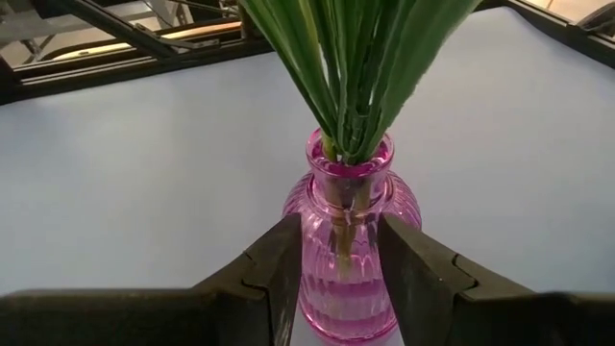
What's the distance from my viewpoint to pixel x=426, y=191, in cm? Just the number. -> 25.0
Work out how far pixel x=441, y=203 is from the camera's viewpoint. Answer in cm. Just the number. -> 24.1
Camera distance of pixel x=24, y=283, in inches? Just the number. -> 8.9
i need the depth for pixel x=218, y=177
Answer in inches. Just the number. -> 11.1
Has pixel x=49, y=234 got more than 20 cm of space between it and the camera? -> Yes.
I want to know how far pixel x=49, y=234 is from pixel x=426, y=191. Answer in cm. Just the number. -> 31.3
